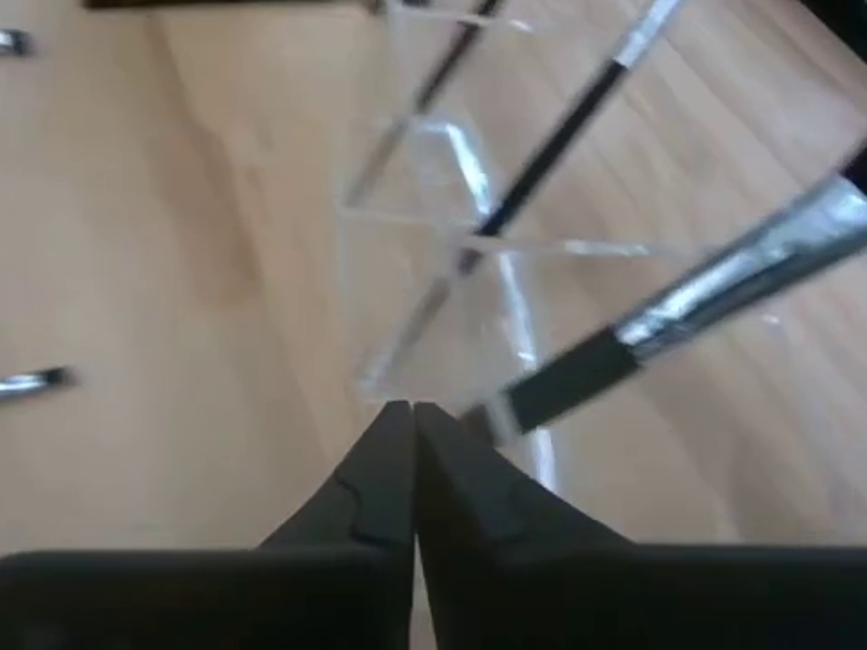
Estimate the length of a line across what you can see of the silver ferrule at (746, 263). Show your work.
Actual size ≈ 1.4 cm
Opposite edges: (735, 242), (764, 298)
Apparent size = √((764 − 735)² + (298 − 242)²) = 63 px
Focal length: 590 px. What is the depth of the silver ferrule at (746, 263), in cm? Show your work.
Distance from the camera = focal length × actual size / apparent size = 590 × 1.4 / 63 = 13.1 cm
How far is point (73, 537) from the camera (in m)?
0.142
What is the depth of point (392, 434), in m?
0.089
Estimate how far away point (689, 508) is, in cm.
18.0
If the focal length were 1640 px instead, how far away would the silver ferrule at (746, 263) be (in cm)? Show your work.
Distance from the camera = focal length × actual size / apparent size = 1640 × 1.4 / 63 = 36.4 cm
